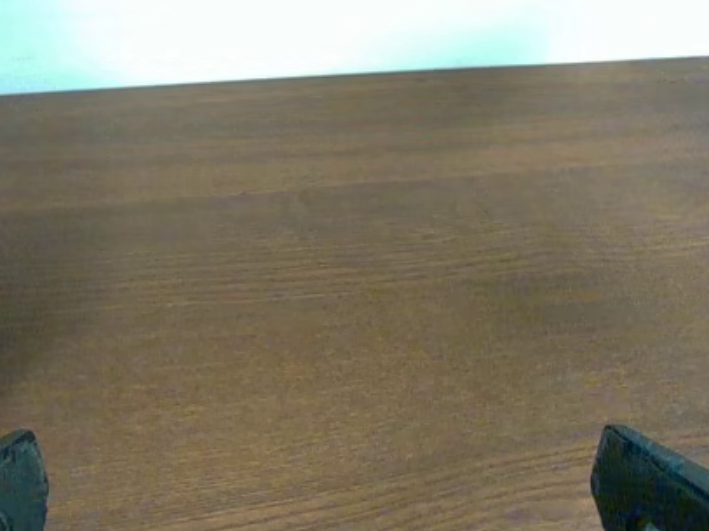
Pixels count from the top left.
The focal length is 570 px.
**So which is further, the point at x=321, y=444 or the point at x=558, y=103?**
the point at x=558, y=103

**Check which of the point at x=316, y=331 and the point at x=452, y=20 is farther from the camera.**
the point at x=452, y=20

**Tell me the distance between the point at x=558, y=103 and the point at x=316, y=331.**
34.6 centimetres

**What is the depth value of the point at x=75, y=251?**
41.4 centimetres

**Is it the point at x=364, y=124 or the point at x=147, y=443 that's farther from the camera?**
the point at x=364, y=124

